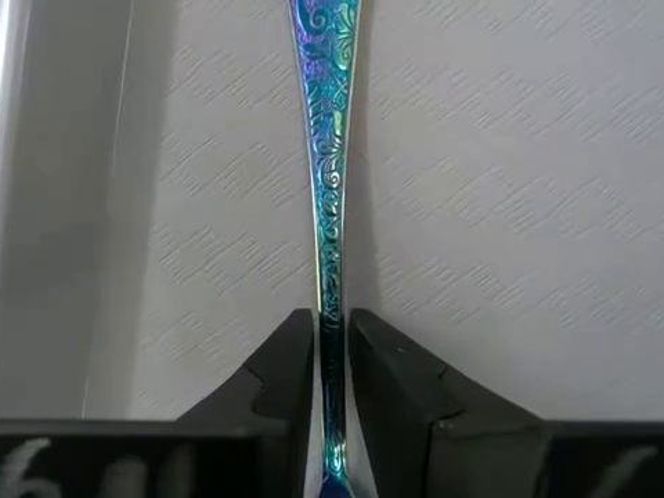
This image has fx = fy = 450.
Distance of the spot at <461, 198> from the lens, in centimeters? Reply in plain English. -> In camera coordinates, the spot at <461, 198> has a depth of 9.4 cm.
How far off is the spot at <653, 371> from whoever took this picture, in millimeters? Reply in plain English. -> The spot at <653, 371> lies at roughly 93 mm from the camera.
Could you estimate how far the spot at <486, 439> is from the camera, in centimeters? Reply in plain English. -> The depth of the spot at <486, 439> is 4.8 cm.
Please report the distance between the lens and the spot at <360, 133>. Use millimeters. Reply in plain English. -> The range from the camera to the spot at <360, 133> is 98 mm.
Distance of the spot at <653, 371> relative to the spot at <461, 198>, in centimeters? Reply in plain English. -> A straight line from the spot at <461, 198> to the spot at <653, 371> would be 5.1 cm long.
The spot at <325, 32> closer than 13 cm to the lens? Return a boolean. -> True
